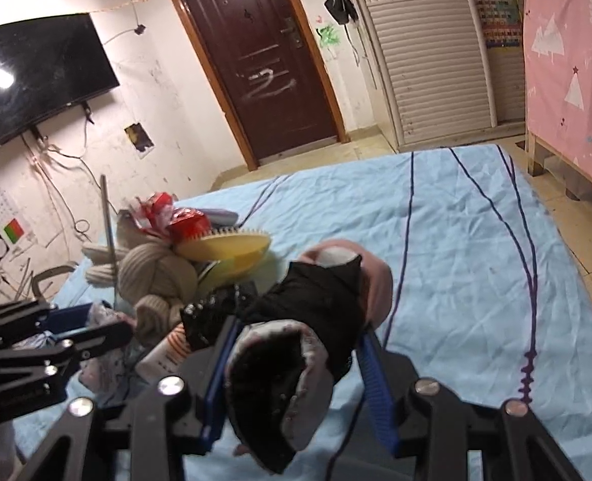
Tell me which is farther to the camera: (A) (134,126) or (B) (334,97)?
(B) (334,97)

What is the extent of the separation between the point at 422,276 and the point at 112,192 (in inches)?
62.97

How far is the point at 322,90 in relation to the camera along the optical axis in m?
2.293

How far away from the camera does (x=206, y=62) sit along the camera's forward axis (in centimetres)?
212.7

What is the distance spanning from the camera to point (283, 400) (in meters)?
0.089

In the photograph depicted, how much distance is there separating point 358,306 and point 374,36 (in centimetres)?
189.2

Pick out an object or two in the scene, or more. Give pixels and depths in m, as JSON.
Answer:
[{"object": "black-and-pink fuzzy slipper", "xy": [318, 309], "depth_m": 0.106}]

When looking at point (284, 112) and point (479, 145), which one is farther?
point (284, 112)

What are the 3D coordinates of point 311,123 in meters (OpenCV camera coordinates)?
(0.129, -0.975, 2.475)

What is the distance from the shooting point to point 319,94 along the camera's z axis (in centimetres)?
231.9

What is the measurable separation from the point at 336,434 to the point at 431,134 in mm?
2085

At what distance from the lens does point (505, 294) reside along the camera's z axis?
14.5cm

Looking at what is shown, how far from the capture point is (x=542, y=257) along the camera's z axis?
0.494 ft

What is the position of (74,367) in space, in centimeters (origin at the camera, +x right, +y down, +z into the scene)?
(-12.4, 6.9, 13.0)

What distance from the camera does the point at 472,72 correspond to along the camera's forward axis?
1.543 meters

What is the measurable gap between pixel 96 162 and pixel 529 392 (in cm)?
169.2

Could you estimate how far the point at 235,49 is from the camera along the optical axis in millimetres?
2118

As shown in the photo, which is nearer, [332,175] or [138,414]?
[138,414]
